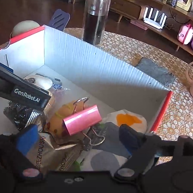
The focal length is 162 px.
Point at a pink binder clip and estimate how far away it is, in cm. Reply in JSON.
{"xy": [83, 119], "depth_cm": 21.0}
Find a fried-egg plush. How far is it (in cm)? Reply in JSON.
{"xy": [128, 119], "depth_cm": 20.9}
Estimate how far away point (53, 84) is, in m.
0.275
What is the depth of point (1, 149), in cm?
7.3
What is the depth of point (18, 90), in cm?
12.9
